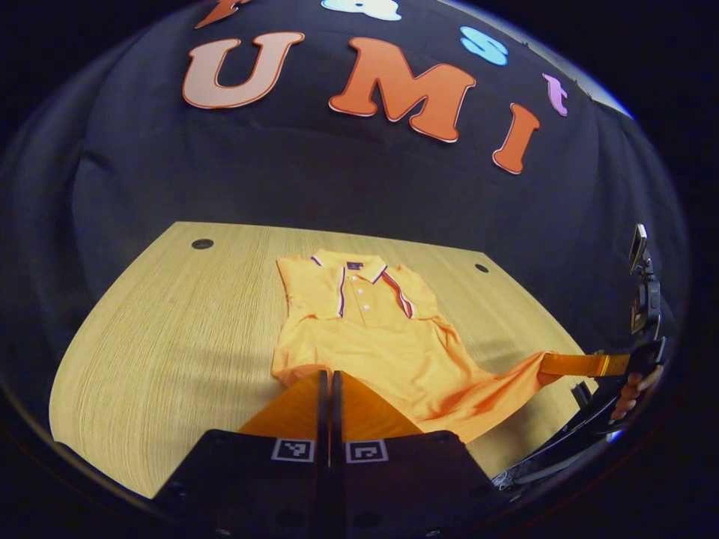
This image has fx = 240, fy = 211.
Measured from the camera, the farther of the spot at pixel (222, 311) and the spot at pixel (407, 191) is the spot at pixel (407, 191).
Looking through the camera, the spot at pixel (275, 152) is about 521 millimetres away.
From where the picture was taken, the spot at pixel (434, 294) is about 530 millimetres away.
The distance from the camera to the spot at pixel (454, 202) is 707 millimetres.
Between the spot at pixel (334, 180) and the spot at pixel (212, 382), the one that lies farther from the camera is the spot at pixel (334, 180).
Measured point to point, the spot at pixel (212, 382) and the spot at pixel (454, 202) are 800 millimetres apart.
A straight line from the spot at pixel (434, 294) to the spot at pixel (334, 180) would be 420 millimetres long.
